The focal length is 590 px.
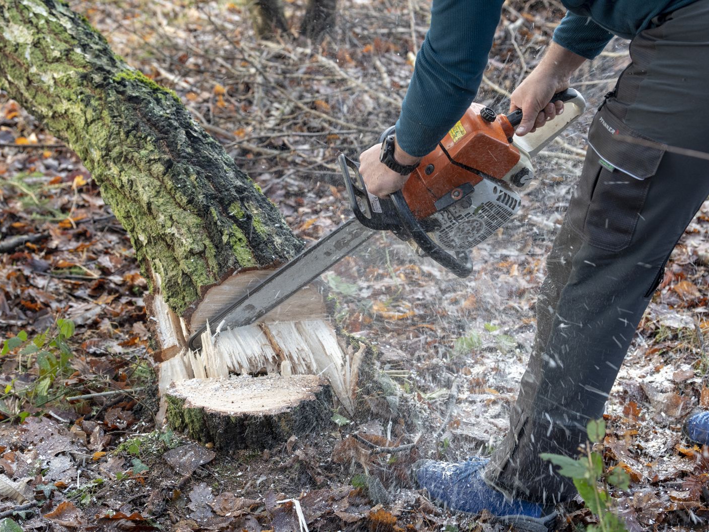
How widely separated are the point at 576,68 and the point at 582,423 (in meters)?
1.31

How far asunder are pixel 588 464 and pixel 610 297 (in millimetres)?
647

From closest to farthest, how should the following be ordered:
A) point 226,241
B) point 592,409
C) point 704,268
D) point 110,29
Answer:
point 592,409 → point 226,241 → point 704,268 → point 110,29

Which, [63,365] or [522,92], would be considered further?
[63,365]

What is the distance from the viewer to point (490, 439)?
8.39ft

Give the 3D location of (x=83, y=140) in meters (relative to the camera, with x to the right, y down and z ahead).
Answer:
(-1.60, -0.74, 3.51)

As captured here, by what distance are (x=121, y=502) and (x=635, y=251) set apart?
1908 millimetres

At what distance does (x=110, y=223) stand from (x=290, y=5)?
3.95 metres

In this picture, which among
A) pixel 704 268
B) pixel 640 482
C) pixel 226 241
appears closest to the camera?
pixel 640 482

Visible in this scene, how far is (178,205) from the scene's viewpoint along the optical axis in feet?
9.65

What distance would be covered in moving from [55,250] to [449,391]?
310cm

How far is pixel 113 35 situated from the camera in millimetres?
7430

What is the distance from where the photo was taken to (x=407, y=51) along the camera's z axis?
21.4ft

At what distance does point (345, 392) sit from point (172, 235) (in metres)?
1.13

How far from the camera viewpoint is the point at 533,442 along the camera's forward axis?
1987 millimetres

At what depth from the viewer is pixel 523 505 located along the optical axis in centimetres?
210

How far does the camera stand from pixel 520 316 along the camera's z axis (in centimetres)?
347

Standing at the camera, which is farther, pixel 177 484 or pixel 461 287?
pixel 461 287

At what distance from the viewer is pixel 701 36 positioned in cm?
151

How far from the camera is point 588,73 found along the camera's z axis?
4670mm

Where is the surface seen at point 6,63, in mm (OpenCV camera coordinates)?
(-2420, -1407, 4138)

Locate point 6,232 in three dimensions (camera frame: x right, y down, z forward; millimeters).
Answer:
(-2602, -249, 4448)

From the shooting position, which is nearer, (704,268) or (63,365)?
(63,365)
